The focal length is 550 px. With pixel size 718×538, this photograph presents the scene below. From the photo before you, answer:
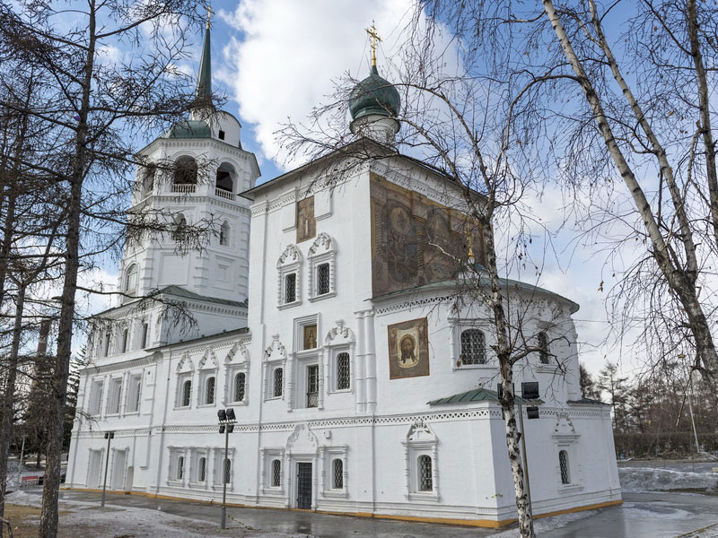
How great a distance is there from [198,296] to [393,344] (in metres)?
14.9

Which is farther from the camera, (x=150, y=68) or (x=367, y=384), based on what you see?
(x=367, y=384)

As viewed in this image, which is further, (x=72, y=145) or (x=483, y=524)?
(x=483, y=524)

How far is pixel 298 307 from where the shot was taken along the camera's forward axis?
22.5 meters

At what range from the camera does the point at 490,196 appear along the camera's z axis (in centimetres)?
816

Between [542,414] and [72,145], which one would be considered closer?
[72,145]

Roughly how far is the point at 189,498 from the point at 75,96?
2026 centimetres

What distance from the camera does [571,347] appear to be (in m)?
21.0

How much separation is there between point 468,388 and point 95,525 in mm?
11849

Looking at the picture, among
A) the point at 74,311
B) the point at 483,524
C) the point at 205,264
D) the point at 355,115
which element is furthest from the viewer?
the point at 205,264

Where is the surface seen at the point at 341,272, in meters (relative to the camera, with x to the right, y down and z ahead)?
(-0.68, 0.12, 21.28)

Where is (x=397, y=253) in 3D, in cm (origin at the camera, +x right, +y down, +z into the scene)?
(149, -61, 2126)

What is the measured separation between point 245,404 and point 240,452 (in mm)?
1935

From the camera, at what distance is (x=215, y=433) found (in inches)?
955

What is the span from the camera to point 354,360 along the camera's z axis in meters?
19.8

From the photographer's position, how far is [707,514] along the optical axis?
15.7 meters

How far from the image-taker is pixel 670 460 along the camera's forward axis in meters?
43.2

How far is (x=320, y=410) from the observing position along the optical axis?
2026 centimetres

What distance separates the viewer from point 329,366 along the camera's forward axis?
20519mm

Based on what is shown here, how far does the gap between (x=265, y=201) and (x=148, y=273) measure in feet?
32.5

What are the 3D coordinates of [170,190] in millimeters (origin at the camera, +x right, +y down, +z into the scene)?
(-10582, -4423, 30880)

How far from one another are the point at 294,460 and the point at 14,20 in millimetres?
16880

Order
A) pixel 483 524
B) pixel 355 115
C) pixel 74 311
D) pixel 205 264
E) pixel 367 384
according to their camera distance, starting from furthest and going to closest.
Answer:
pixel 205 264, pixel 355 115, pixel 367 384, pixel 483 524, pixel 74 311
